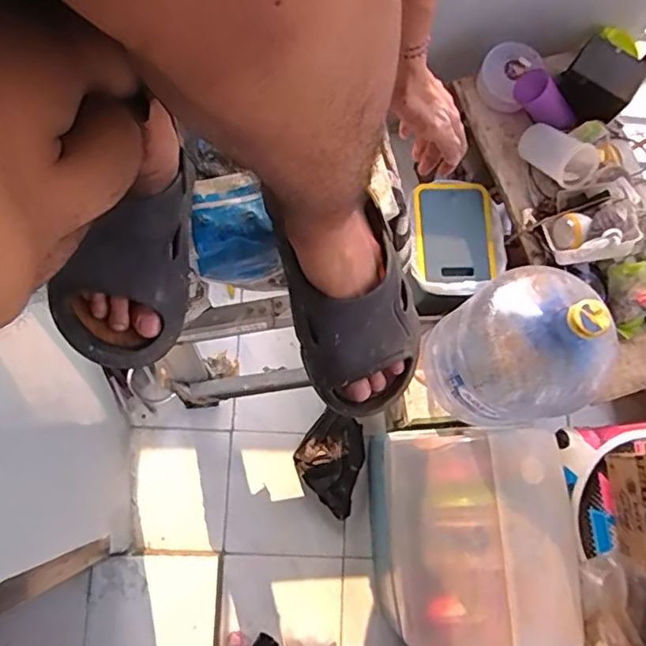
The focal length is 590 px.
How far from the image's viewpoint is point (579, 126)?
1285 mm

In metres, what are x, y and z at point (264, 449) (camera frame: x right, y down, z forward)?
(-0.150, 0.327, 1.511)

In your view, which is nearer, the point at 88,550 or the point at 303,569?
the point at 88,550

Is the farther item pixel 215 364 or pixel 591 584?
pixel 215 364

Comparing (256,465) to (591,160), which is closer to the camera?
(591,160)

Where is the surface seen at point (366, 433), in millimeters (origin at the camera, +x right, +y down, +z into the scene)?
(113, 284, 1514)

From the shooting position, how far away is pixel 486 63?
4.218ft

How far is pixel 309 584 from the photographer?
1450 mm

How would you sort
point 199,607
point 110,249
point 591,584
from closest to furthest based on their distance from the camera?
point 110,249 < point 591,584 < point 199,607

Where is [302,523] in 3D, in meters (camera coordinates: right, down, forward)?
(-0.052, 0.504, 1.470)

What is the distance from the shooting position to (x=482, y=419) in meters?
1.189

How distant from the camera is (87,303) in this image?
0.529 metres

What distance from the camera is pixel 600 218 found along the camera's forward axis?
1151 mm

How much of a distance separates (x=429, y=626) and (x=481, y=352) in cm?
54.1

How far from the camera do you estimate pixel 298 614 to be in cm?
141.0

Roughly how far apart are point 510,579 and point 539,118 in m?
0.941

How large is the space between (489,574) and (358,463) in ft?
1.519

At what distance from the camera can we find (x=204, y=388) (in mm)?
1279

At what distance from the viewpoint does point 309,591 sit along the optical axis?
144.1 cm

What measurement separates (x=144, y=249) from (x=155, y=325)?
69 millimetres

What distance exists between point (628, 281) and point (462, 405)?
16.92 inches

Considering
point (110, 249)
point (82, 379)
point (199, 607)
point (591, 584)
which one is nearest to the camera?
point (110, 249)

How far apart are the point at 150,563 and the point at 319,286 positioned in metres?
1.169
